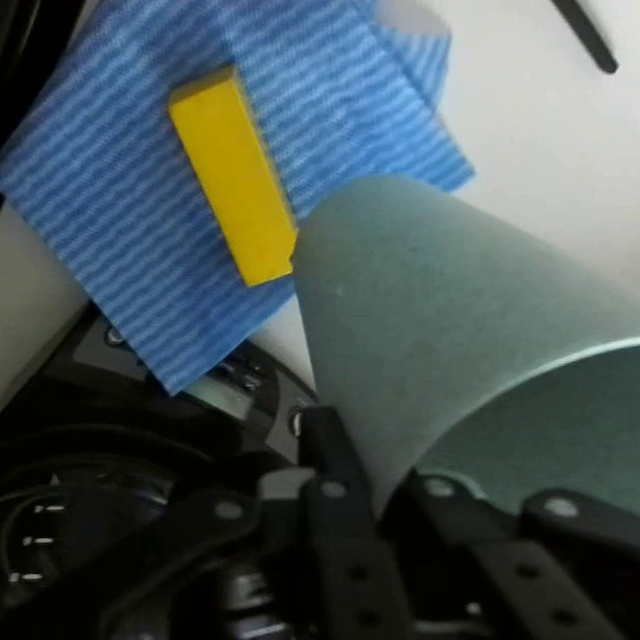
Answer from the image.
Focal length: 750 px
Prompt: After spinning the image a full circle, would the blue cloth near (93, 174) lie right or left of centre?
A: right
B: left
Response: B

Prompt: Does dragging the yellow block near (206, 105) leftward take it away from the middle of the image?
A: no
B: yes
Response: B

